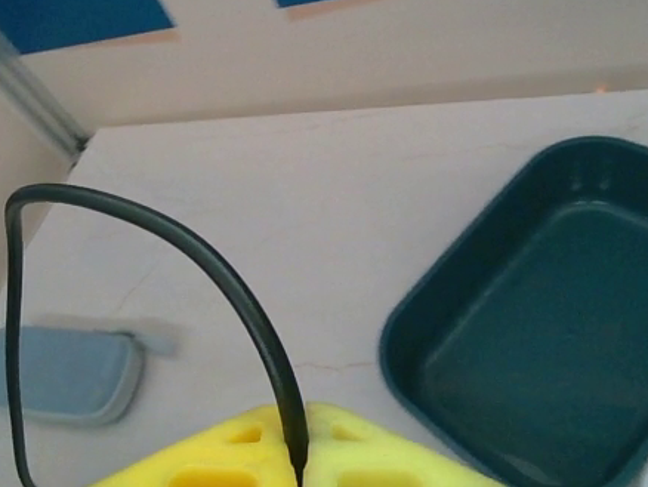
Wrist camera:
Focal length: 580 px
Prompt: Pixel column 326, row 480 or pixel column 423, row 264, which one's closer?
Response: pixel column 326, row 480

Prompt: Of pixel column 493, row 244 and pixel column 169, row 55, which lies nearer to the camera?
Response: pixel column 493, row 244

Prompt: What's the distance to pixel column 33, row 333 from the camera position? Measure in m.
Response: 0.541

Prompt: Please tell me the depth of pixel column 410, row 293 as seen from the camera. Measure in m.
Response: 0.402

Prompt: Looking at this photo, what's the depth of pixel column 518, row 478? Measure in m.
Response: 0.373

